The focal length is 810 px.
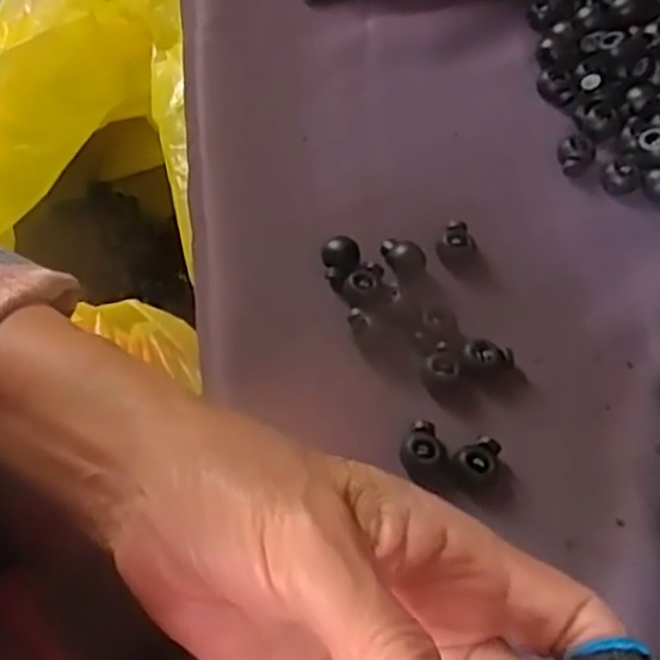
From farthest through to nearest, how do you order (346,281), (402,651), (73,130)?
(73,130)
(346,281)
(402,651)

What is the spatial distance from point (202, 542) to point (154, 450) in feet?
0.10

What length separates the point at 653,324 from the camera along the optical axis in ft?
1.18

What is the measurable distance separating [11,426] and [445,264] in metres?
0.19

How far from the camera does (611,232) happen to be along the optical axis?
385 millimetres

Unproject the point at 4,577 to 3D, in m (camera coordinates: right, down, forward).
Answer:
(-0.127, 0.095, 0.307)

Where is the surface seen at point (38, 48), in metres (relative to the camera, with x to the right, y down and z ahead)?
(-0.197, -0.190, 0.502)

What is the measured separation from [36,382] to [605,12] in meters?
0.34

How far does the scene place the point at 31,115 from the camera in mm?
521

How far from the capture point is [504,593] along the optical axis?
225mm

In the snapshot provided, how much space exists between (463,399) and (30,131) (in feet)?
1.20

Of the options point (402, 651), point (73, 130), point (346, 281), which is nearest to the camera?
point (402, 651)

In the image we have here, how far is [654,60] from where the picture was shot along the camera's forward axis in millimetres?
408

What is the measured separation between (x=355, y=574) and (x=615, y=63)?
12.32 inches

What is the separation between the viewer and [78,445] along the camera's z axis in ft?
0.80

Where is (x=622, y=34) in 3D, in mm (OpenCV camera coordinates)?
(135, -144, 409)

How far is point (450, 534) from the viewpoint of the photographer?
22.4 centimetres

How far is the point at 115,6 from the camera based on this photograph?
557 millimetres

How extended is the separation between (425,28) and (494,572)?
0.30 m

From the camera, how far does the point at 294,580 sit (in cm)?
20.0

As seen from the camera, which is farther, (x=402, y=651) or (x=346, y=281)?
(x=346, y=281)
